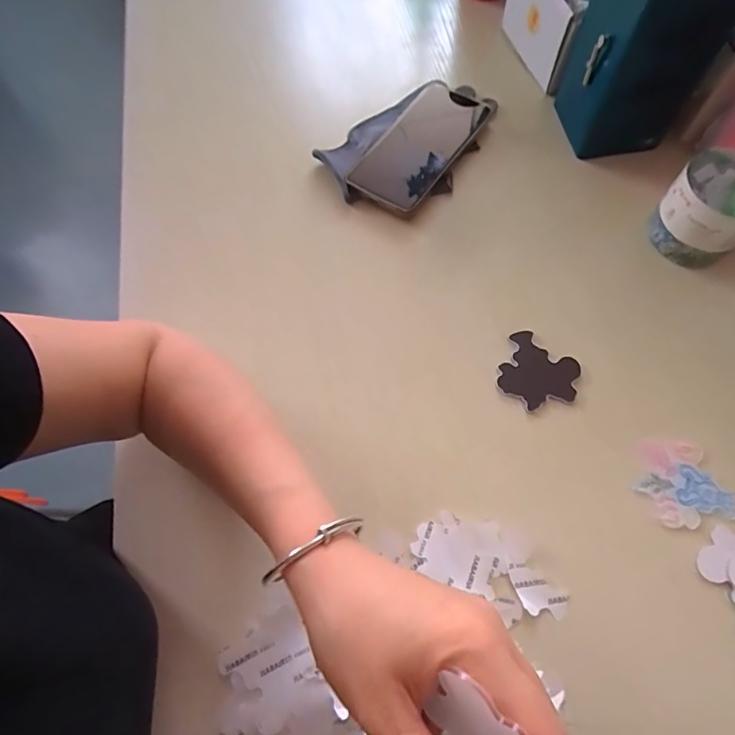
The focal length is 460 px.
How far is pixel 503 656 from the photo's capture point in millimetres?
177

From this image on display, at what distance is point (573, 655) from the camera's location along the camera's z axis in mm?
290

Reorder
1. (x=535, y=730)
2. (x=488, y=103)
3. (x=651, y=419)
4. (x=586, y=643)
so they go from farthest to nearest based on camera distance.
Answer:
(x=488, y=103)
(x=651, y=419)
(x=586, y=643)
(x=535, y=730)

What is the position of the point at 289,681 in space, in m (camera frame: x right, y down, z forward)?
(-0.047, 0.193, 0.286)

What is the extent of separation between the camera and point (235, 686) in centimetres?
29.6

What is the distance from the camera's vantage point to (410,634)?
17.9 cm

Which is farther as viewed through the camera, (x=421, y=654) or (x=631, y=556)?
(x=631, y=556)

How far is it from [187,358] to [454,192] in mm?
306

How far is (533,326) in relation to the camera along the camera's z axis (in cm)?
38.3

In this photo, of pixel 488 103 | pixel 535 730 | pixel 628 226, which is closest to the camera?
pixel 535 730

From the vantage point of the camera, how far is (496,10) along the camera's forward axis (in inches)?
23.56

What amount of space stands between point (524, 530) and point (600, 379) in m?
0.136

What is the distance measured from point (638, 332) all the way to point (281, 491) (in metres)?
0.323

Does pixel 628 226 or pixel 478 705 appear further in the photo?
pixel 628 226

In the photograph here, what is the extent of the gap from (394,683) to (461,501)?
6.77 inches

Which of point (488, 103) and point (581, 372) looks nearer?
point (581, 372)

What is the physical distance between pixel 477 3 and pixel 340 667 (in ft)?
2.472

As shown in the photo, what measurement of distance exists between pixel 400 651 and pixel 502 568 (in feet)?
0.522

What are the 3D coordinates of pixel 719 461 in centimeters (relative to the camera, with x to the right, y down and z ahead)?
(26.3, 7.1, 33.5)

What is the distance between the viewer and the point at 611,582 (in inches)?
12.16

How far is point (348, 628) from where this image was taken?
7.40 inches

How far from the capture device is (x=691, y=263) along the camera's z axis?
1.302 feet

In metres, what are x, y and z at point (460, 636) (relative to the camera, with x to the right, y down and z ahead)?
(0.036, 0.102, 0.174)
